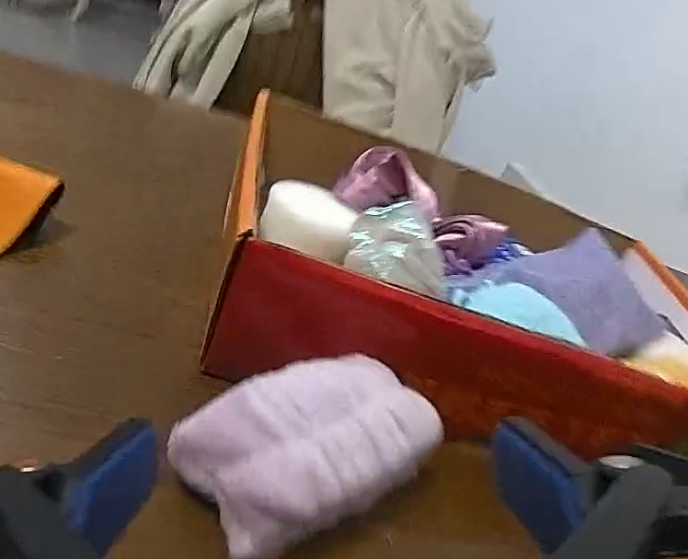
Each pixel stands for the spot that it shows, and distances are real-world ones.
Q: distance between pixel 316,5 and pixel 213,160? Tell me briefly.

~68.1 centimeters

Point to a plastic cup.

I can't see the plastic cup here.

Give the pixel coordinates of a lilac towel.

304,456

